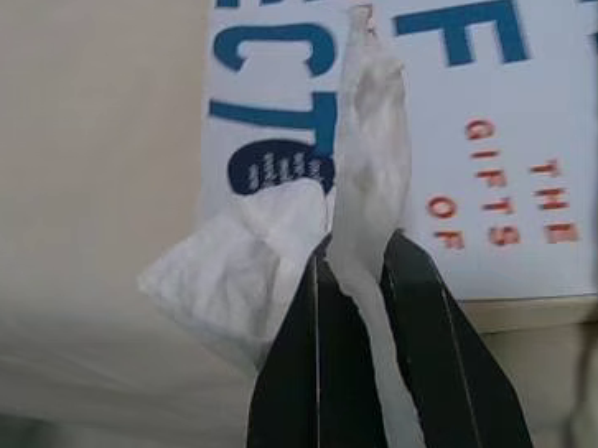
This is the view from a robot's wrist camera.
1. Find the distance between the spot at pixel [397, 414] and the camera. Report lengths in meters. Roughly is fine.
about 0.07 m
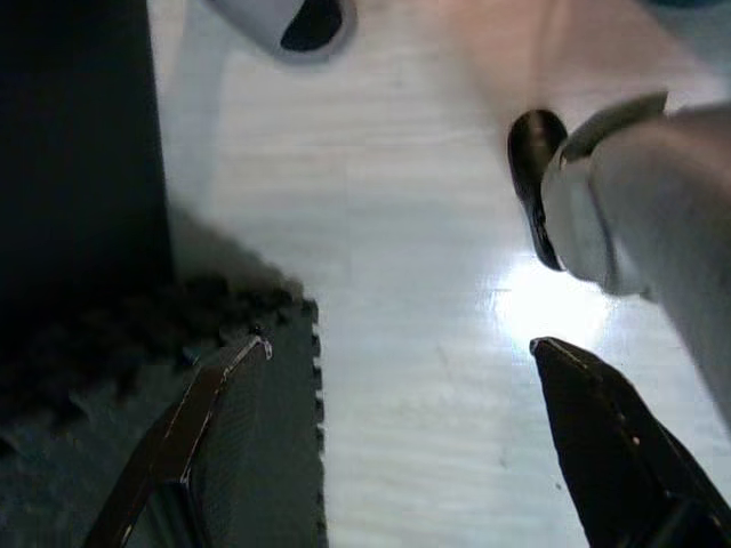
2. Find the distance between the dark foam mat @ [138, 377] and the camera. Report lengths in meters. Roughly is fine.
about 0.41 m
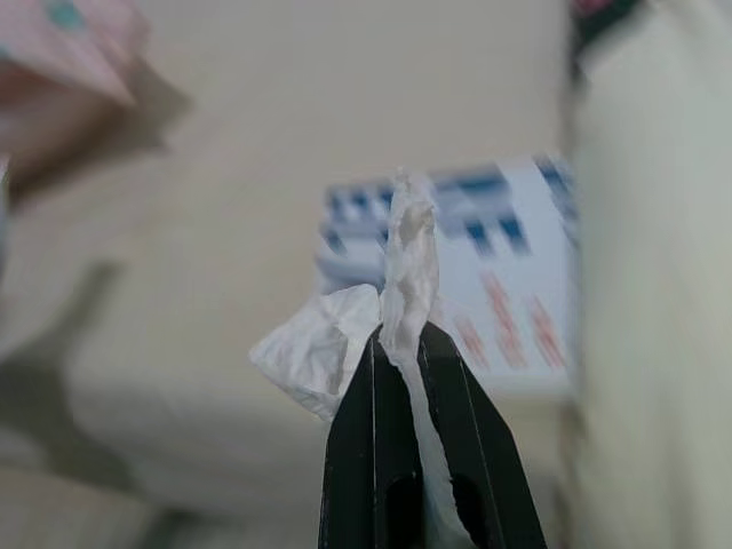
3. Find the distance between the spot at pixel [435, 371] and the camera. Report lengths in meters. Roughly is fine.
about 0.08 m
